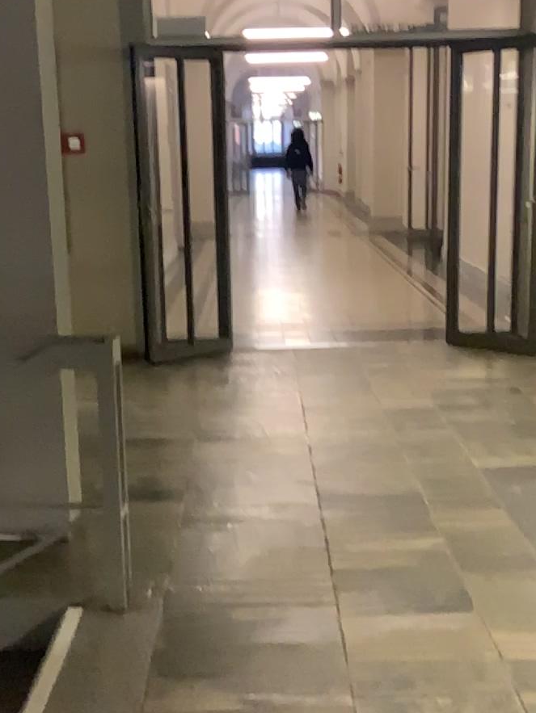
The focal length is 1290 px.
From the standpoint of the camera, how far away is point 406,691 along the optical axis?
11.4ft

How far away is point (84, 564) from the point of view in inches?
180

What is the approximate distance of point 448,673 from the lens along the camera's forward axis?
3584mm

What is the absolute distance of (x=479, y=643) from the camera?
3.79 metres

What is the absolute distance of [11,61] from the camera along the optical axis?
4.69 m

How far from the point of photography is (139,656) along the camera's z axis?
378 cm

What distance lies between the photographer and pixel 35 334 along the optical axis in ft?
15.7
